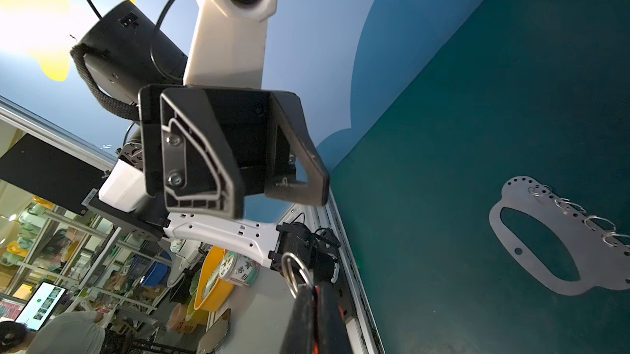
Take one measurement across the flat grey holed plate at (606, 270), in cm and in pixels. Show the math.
True size ≈ 9.2 cm
Opposite edges: (543, 284), (585, 210)
Size in the image = sqrt((585 - 543)^2 + (284 - 210)^2) = 85 px
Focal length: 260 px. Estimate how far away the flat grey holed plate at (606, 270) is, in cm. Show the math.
Depth = focal length * true size / size in the image = 260 * 9.2 / 85 = 28.1 cm
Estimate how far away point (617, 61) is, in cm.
34.7
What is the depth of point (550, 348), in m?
0.264
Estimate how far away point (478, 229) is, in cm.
37.5
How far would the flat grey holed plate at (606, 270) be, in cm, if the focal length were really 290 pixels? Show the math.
Depth = focal length * true size / size in the image = 290 * 9.2 / 85 = 31.4 cm
